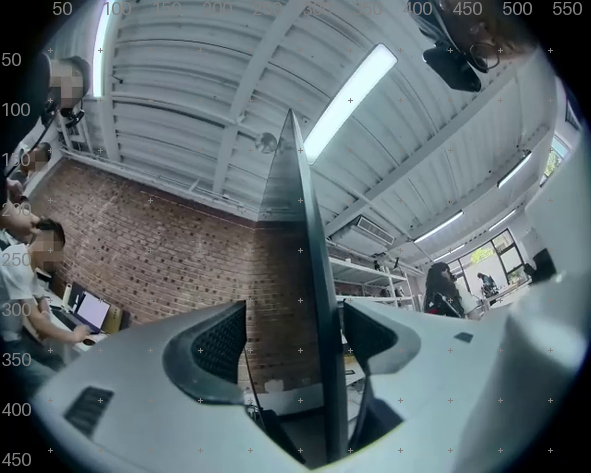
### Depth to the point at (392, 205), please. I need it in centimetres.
218 cm

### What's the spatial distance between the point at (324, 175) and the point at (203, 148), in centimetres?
163 cm

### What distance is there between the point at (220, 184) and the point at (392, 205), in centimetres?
285 cm

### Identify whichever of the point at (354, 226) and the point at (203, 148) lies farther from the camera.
The point at (354, 226)

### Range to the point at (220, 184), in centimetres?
179 cm

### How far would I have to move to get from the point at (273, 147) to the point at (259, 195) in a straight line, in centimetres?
106 cm

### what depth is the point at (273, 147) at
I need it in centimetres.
111 cm

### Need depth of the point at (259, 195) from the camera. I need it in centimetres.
209 cm

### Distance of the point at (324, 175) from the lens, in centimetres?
180 cm

